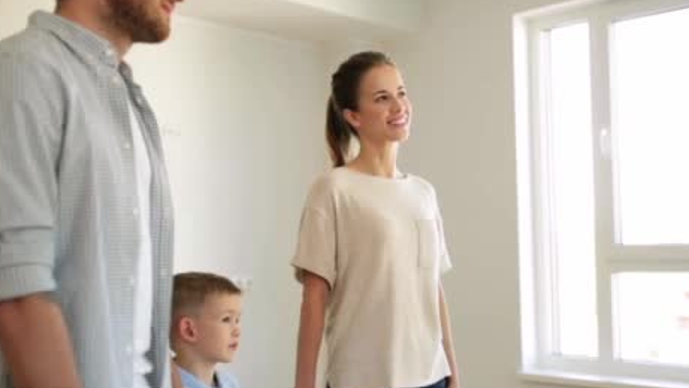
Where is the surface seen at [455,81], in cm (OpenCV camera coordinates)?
(51, -52, 364)

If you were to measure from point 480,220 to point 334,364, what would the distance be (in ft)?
6.11

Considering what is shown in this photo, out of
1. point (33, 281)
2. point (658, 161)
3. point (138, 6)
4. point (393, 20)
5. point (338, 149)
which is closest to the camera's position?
point (33, 281)

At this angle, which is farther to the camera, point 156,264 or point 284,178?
point 284,178

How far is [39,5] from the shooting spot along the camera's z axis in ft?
10.0

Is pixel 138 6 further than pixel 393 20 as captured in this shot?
No

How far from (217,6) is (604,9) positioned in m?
1.63

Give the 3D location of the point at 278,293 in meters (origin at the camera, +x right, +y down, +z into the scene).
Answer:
(-0.32, 0.48, 3.83)

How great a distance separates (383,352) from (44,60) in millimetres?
1047

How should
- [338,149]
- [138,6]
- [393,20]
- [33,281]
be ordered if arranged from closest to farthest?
[33,281] → [138,6] → [338,149] → [393,20]

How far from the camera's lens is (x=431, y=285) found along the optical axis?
1.88 metres

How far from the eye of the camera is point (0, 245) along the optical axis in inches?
33.3

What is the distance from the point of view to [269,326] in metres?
3.77

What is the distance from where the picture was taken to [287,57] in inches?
155

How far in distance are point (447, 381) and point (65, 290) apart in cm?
123

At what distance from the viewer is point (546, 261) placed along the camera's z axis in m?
3.42

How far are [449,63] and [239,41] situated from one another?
3.22 ft

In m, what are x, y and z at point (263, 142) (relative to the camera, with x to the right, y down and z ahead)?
(-0.39, -0.25, 3.80)

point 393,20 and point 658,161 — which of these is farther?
point 393,20

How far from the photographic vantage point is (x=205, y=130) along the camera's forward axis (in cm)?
356

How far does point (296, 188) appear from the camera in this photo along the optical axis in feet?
13.0

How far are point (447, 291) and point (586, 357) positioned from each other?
68cm

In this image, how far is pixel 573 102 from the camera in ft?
11.2
